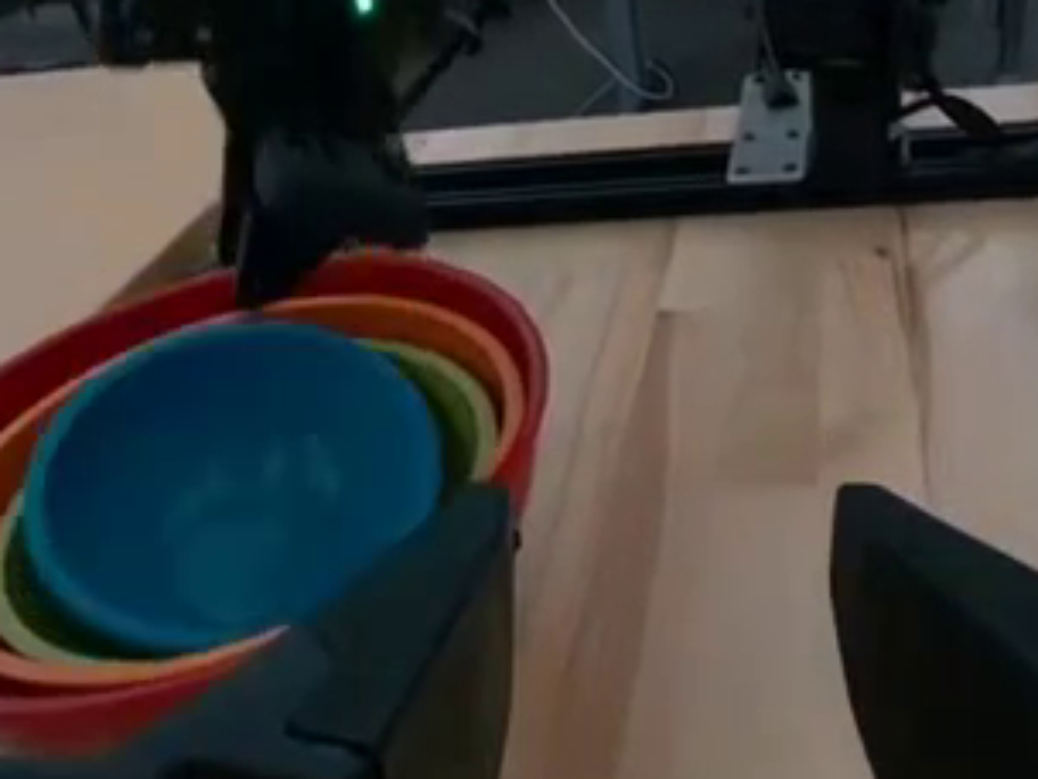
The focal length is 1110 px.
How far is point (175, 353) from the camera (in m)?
0.46
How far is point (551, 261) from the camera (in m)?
0.71
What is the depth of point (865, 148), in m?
0.69
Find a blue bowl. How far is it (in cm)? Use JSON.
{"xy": [237, 456], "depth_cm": 45.9}
